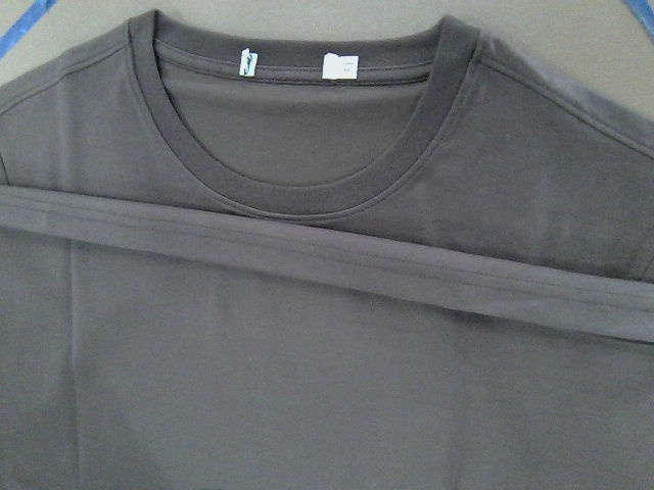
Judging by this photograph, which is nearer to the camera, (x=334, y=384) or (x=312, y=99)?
(x=312, y=99)

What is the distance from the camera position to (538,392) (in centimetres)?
26.4

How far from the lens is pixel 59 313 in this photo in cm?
33.3

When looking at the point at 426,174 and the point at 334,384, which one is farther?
the point at 334,384

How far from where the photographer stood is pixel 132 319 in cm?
31.9

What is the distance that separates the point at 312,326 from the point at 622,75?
212 millimetres

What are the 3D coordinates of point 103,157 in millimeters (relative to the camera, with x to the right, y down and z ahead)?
(-144, -55, 303)

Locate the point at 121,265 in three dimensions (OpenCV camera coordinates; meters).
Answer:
(-0.138, 0.015, 0.314)

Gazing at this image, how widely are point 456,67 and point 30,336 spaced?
337mm

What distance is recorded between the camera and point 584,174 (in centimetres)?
24.1

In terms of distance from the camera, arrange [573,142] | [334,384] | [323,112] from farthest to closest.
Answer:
[334,384] → [323,112] → [573,142]

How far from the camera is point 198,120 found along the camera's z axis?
0.937 feet

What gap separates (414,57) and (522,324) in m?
0.156

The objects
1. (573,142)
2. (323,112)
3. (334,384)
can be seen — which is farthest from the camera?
(334,384)

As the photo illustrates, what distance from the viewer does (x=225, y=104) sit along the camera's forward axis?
0.280 m

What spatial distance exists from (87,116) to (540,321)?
0.299 m

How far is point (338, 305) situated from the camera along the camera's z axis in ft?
0.930

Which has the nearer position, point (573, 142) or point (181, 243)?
point (573, 142)

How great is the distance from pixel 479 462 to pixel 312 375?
111 millimetres

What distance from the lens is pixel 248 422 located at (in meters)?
0.311

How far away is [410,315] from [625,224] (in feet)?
0.397

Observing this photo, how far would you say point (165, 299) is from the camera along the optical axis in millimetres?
310

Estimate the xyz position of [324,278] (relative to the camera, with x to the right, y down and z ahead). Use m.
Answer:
(-0.002, 0.021, 0.283)
